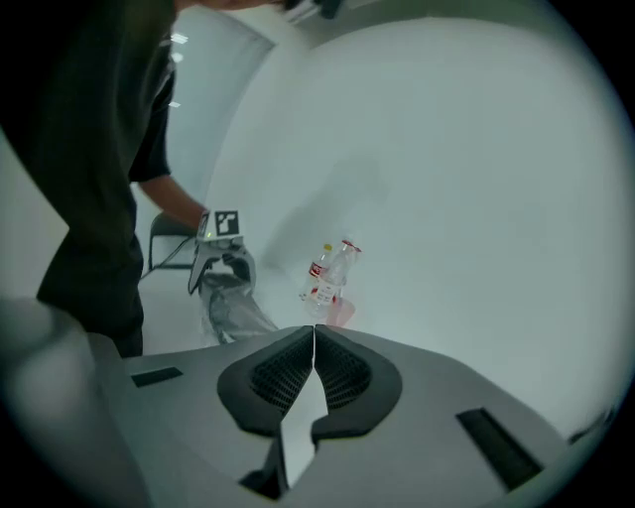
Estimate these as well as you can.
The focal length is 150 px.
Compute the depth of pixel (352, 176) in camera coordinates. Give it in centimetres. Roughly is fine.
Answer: about 51 centimetres
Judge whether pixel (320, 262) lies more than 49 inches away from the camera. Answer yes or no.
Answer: no
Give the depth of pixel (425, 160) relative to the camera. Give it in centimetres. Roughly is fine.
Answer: about 36 centimetres
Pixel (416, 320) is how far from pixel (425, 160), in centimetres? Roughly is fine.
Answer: about 49 centimetres
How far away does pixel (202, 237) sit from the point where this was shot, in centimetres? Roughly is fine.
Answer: about 25 centimetres
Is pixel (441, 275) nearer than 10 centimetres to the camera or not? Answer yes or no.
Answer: no
